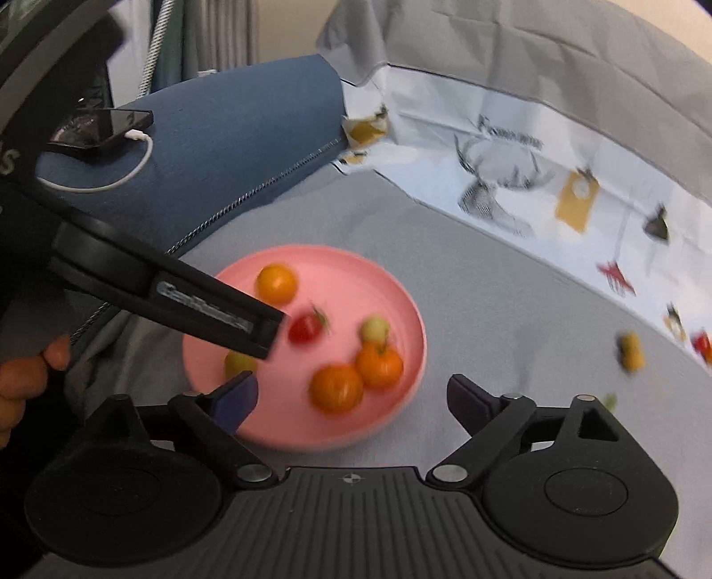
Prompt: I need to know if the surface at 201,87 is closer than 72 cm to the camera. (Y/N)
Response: Y

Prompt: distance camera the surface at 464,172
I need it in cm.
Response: I'd estimate 51.5 cm.

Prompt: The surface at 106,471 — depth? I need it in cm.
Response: I'd estimate 4.7 cm.

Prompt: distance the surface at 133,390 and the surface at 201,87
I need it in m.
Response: I'd say 0.362 m.

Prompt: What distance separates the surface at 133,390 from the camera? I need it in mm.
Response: It's about 222 mm away.

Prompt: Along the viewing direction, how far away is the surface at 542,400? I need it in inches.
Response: Around 10.4 in.

